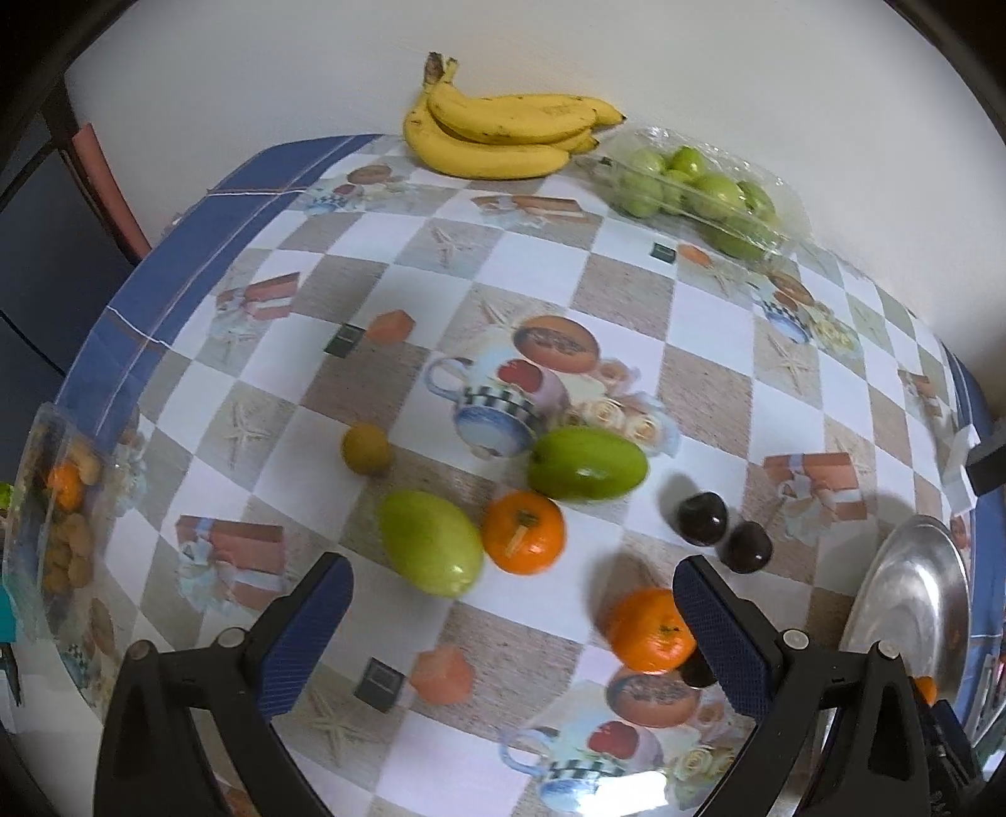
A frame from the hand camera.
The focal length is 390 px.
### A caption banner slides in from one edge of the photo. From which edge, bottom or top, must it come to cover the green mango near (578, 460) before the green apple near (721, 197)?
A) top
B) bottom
B) bottom

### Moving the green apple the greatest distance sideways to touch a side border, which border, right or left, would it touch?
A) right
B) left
B) left

